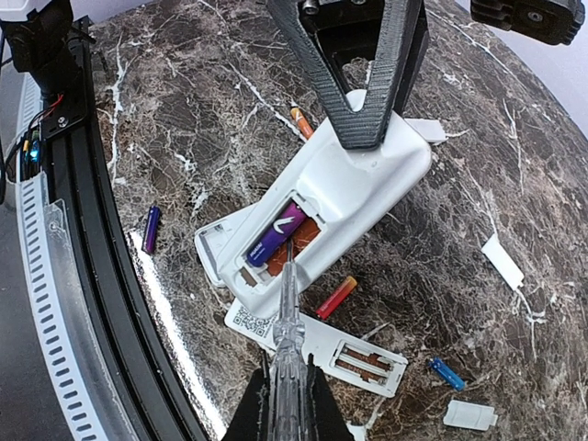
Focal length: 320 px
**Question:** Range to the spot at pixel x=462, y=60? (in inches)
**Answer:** ~15.7 in

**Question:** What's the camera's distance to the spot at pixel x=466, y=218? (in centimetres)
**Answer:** ~29.5 cm

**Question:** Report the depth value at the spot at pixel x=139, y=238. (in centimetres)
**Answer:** ~27.3 cm

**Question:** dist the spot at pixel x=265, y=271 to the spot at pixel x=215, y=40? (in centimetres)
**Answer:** ~36.6 cm

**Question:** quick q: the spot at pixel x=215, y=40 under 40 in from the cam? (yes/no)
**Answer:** yes

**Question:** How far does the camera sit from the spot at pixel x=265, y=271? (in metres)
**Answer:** ~0.161 m

